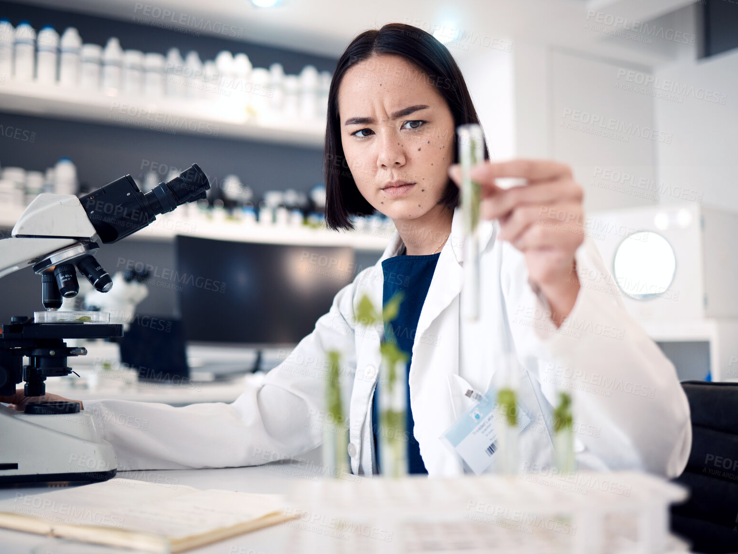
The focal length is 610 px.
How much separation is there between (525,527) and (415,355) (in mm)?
595

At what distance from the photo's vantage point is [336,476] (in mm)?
561

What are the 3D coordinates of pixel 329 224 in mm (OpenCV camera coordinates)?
(-103, -136, 1589)

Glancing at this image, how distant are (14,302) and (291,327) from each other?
1.27m

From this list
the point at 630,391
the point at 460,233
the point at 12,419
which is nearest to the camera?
the point at 630,391

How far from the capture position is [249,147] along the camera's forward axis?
3293 millimetres

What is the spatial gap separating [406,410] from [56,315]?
64cm

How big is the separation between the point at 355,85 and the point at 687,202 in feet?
9.77

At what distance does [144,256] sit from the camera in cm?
300

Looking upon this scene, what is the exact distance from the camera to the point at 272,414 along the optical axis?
4.07ft

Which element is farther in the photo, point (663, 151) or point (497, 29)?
point (663, 151)

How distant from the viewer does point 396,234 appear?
1405mm

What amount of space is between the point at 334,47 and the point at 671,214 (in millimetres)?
1944

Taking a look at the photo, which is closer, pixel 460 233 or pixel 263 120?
pixel 460 233

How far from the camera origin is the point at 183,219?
2762 mm

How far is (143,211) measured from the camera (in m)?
1.04

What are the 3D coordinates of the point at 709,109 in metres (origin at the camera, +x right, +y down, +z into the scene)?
(1.90, -0.94, 3.44)

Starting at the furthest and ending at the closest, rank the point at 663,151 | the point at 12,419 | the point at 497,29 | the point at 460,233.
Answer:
1. the point at 663,151
2. the point at 497,29
3. the point at 460,233
4. the point at 12,419

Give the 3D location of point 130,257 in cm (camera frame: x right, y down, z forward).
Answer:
(-118, -10, 297)

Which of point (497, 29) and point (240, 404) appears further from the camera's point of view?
point (497, 29)

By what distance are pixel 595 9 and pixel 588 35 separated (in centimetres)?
27

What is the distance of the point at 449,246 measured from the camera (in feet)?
3.84

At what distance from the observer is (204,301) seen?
8.42 ft
